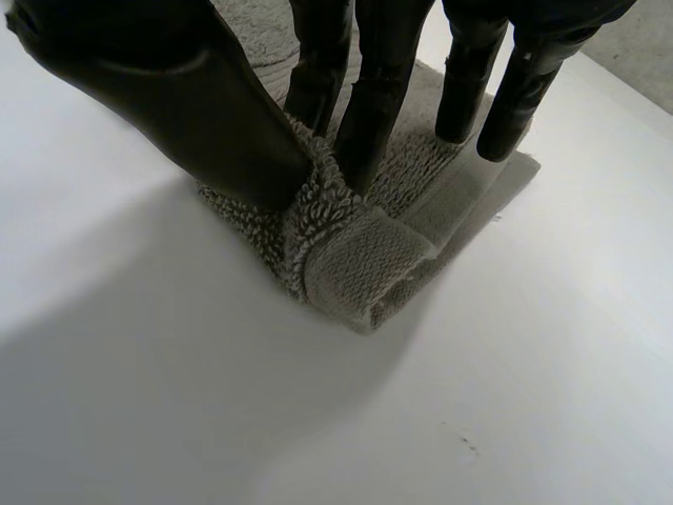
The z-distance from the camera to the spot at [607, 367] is 9 inches.
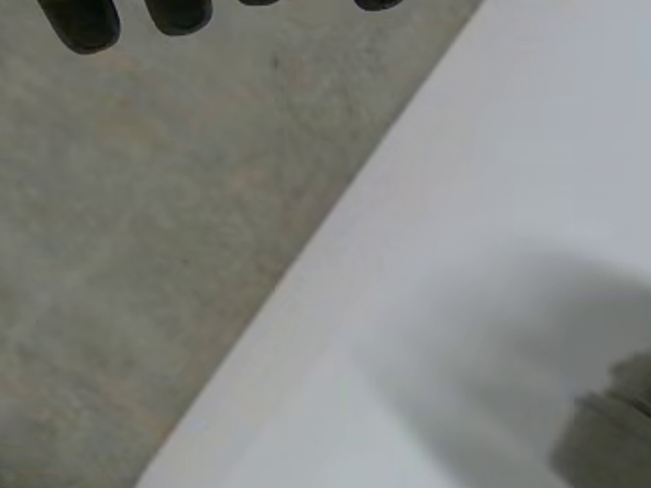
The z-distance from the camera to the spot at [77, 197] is 21 inches.
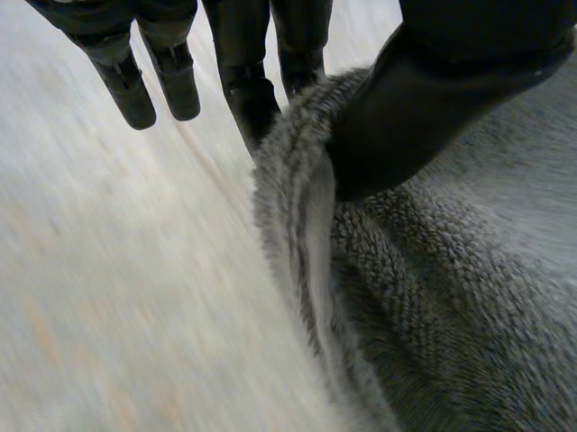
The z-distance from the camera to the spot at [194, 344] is 21 inches.
